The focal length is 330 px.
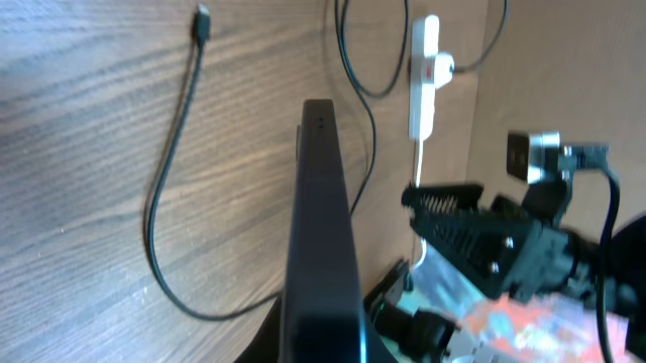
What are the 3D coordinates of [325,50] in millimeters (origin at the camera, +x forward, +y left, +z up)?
(394, -2, 158)

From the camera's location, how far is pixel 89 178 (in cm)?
23.4

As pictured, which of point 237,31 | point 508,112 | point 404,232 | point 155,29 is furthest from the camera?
point 508,112

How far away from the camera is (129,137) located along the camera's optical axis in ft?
0.815

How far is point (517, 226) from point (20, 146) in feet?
1.080

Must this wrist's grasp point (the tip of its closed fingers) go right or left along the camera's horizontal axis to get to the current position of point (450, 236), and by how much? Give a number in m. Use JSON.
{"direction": "right", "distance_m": 0.097}

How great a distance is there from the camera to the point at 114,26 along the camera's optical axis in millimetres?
225

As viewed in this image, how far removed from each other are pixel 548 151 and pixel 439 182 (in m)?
0.576

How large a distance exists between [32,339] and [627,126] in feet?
3.383

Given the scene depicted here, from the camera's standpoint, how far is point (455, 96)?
769mm

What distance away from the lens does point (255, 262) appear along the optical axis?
0.385 m

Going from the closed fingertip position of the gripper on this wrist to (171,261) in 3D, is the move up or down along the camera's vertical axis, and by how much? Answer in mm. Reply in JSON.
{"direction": "down", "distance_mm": 39}

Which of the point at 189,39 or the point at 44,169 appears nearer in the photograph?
the point at 44,169

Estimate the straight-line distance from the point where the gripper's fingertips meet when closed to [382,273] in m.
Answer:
0.613

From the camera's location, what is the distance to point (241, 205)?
13.72 inches

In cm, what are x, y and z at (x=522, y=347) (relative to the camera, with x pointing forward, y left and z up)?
(107.7, -65.8, -54.9)

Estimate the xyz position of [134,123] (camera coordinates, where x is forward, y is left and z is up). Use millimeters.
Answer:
(249, 145, 45)

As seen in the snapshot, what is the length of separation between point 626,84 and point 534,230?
730mm

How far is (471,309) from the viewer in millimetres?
1159

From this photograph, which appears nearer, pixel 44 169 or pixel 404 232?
pixel 44 169

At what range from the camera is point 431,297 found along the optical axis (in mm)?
1239

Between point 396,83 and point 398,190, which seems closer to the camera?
point 396,83

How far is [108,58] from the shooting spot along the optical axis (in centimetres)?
22.7

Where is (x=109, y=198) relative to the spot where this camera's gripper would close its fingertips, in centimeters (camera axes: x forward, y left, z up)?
(15.2, 16.2, 2.1)

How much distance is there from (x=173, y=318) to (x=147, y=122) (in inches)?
7.42

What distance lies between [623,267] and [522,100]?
0.703 metres

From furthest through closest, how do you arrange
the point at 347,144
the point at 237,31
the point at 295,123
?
the point at 347,144
the point at 295,123
the point at 237,31
